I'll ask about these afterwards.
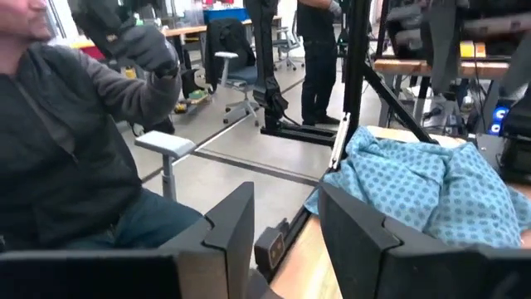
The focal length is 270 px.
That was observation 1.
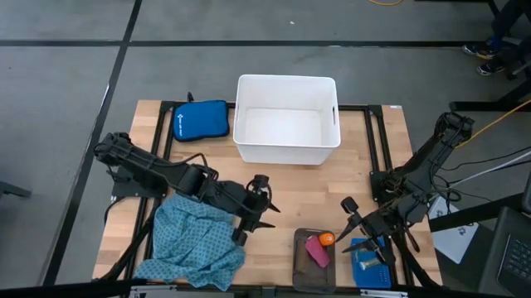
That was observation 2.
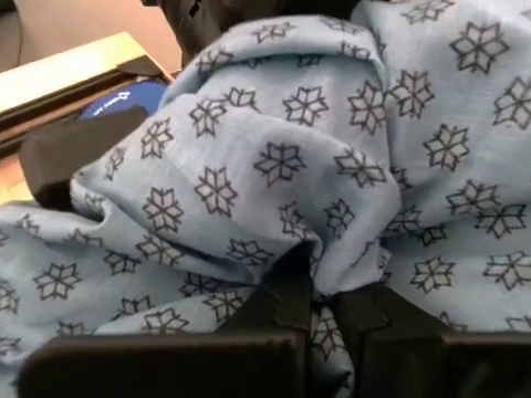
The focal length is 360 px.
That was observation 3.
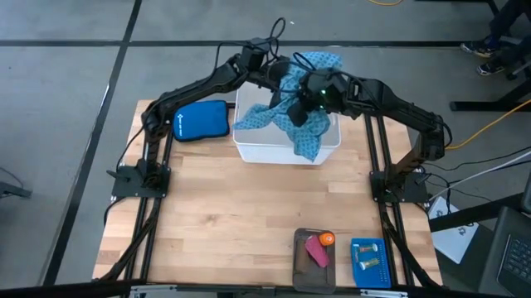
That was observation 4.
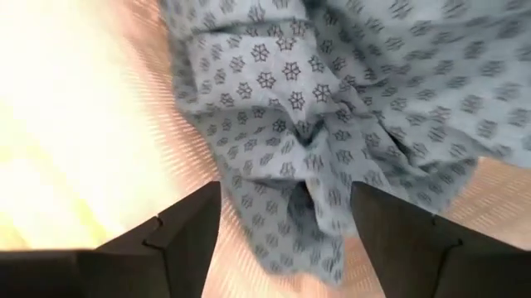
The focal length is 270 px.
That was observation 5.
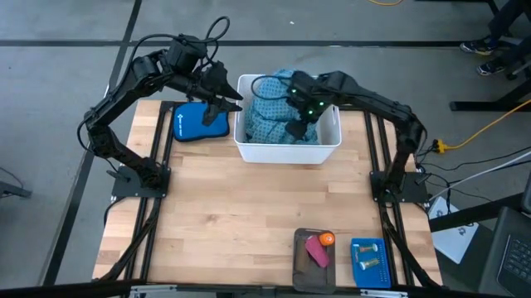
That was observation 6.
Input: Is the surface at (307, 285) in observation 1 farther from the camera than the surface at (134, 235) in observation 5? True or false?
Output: true
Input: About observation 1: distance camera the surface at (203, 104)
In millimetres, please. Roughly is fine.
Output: about 3888 mm
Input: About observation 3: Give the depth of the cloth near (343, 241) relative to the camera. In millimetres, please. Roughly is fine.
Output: about 78 mm
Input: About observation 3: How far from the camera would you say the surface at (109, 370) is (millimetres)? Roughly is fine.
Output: about 35 mm
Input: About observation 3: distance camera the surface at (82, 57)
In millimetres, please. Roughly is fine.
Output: about 639 mm
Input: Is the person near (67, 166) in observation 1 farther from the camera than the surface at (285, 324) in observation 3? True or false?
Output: true
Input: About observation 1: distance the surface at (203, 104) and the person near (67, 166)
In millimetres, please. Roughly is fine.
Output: about 3337 mm
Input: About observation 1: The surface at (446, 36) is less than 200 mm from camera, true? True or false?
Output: false
